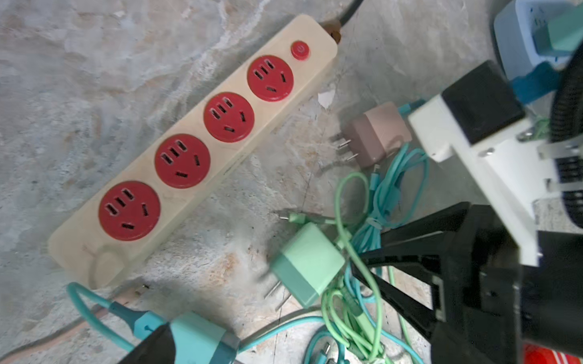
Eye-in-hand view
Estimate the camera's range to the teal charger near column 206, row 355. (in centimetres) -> 16.6 cm
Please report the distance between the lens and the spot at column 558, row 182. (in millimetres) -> 122 mm
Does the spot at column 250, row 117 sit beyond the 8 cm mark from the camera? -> Yep
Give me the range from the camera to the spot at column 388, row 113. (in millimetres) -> 238 mm
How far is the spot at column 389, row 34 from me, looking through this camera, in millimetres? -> 273 mm
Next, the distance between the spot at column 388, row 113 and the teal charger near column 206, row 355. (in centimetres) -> 22.1 cm
